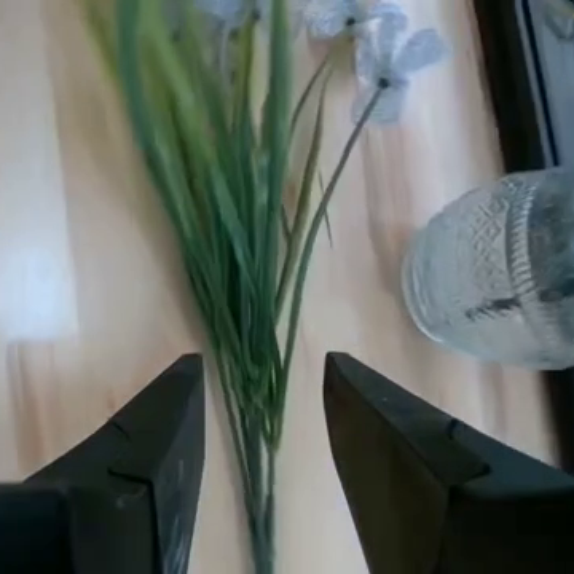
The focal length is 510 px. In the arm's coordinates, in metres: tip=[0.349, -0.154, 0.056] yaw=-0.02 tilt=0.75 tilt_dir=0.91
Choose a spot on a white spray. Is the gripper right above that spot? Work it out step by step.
White spray: pixel (249, 239)
Going straight down, the gripper lands at: (161, 384)
Gap right in the picture ≈ 0.027 m
Gap up in the picture ≈ 0.049 m
Picture right, in the arm's axes = (cos(yaw), sin(yaw)) = (cos(-0.02), sin(-0.02)) = (1.000, -0.020)
Picture up, in the arm's axes = (-sin(yaw), cos(yaw)) = (0.020, 1.000)
Move = gap right * picture right + gap up * picture up = 0.027 * (1.000, -0.020) + 0.049 * (0.020, 1.000) = (0.028, 0.048) m
New position = tip + move = (0.349, -0.154) + (0.028, 0.048) = (0.377, -0.106) m
Distance to move = sqrt(0.028^2 + 0.048^2) = 0.056 m
Lined up (within 0.02 m)? 0.056 >= 0.02, so no
